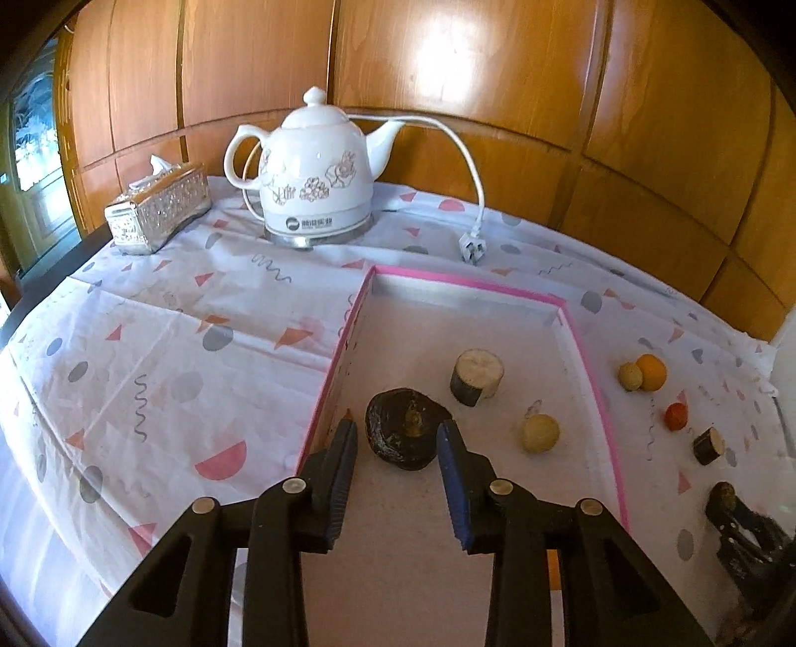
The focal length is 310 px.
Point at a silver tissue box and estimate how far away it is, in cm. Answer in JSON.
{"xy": [156, 209], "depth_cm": 31.5}
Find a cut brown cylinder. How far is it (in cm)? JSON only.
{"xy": [477, 376], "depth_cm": 19.2}
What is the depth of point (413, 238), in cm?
37.2
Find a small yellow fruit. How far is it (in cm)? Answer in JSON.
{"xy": [539, 434], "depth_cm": 17.0}
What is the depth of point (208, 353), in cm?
21.7
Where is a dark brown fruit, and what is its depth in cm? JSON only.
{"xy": [406, 436], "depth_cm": 15.6}
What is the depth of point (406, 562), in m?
0.129
